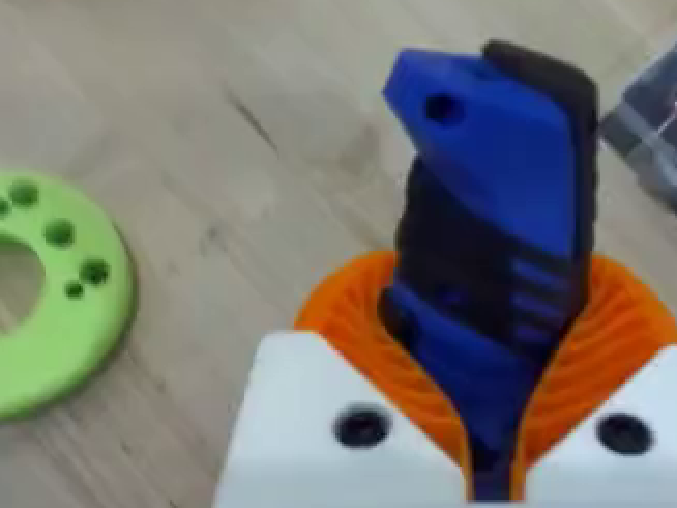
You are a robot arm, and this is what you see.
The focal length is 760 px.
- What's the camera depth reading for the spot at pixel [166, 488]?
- About 12.2 inches
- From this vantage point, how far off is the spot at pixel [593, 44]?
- About 15.2 inches
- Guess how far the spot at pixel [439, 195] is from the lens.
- About 6.3 inches
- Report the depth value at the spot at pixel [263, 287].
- About 13.1 inches
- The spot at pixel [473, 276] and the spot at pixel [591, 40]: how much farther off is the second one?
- About 8.8 inches
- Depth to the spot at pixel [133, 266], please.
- About 12.8 inches
